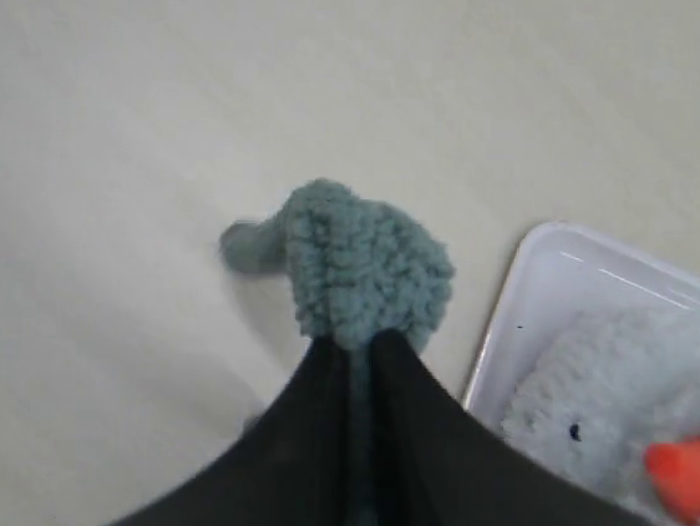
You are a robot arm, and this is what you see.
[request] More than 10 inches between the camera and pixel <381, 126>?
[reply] yes
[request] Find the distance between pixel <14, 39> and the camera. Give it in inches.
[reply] 13.4
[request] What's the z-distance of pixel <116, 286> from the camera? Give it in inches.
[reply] 12.9
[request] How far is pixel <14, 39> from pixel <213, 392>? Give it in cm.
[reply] 22.7
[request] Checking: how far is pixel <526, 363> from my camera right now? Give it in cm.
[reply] 35.9
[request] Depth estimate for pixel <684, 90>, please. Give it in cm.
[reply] 41.1
